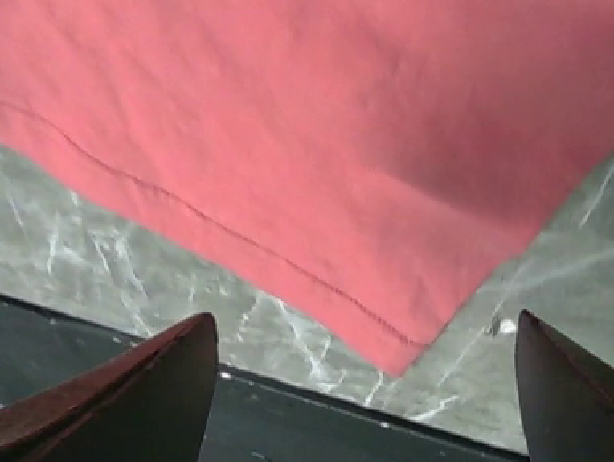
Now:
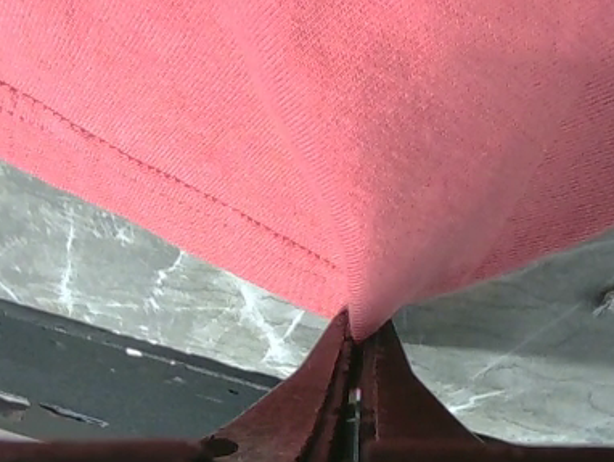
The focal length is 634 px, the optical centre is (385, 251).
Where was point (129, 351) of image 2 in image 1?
[223, 375]
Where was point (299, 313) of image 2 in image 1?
[327, 340]
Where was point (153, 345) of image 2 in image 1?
[238, 369]
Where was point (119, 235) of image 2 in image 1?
[220, 291]
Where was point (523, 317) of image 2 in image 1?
[455, 339]
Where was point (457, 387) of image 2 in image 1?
[430, 393]
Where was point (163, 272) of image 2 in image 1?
[245, 315]
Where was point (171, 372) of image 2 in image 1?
[249, 391]
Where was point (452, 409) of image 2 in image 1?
[432, 412]
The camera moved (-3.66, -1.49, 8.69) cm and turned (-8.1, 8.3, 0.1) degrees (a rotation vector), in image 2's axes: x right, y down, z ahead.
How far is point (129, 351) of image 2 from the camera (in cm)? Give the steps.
Same point in image 1: (223, 375)
Lens distortion: small
With the camera's turn undone = (223, 375) rotated by (8.1, -8.3, -0.1) degrees = (125, 288)
Parallax in y = 288 - 351 = -63 px
Pixels from centre = 288 - 251 = 37 px
Depth = (focal length * move down - pixels from centre * move ahead) / parallax = (634 * (-1.49) - 37 * 8.69) / (-63) = (-944.66 - 321.53) / (-63) = -1266.19 / (-63) = 20.1 cm
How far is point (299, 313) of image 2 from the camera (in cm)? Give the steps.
Same point in image 1: (327, 340)
Lens distortion: small
With the camera's turn undone = (327, 340) rotated by (8.1, -8.3, -0.1) degrees = (233, 251)
Parallax in x = 233 - 299 = -66 px
Pixels from centre = 233 - 385 = -152 px
Depth = (focal length * move right - pixels from centre * move ahead) / parallax = (634 * (-3.66) - (-152) * 8.69) / (-66) = (-2320.44 - (-1320.88)) / (-66) = -999.56 / (-66) = 15.1 cm
